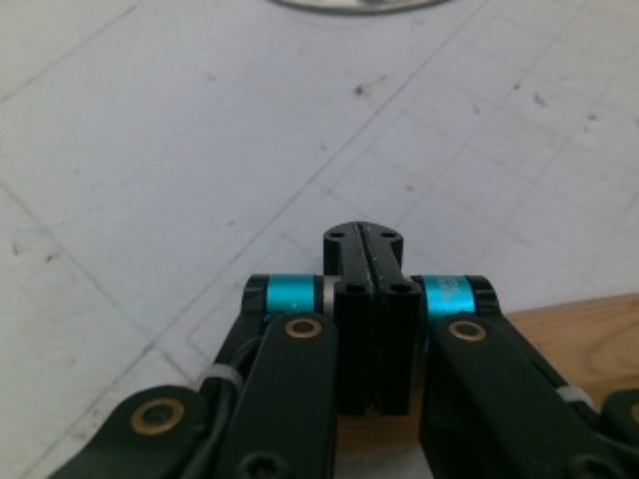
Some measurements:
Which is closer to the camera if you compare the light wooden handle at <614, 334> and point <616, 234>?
the light wooden handle at <614, 334>
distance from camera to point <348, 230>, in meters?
approximately 0.099 meters
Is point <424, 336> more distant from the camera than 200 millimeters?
no
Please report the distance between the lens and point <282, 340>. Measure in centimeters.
approximately 6.6 centimeters
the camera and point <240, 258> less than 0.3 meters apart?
yes
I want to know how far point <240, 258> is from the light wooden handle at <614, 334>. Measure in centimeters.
approximately 9.3 centimeters
